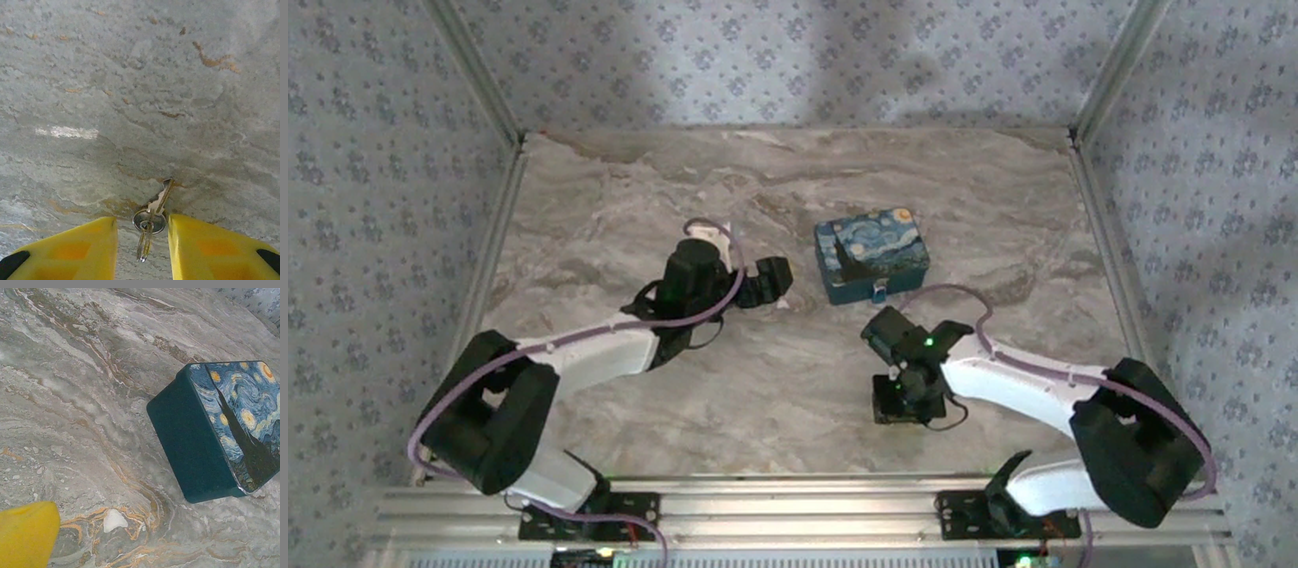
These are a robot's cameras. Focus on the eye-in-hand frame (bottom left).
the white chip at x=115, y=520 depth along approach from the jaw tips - 7.1 cm.
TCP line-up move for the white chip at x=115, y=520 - Left: 4.6 cm and down: 8.2 cm.
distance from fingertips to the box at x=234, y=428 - 14.0 cm.
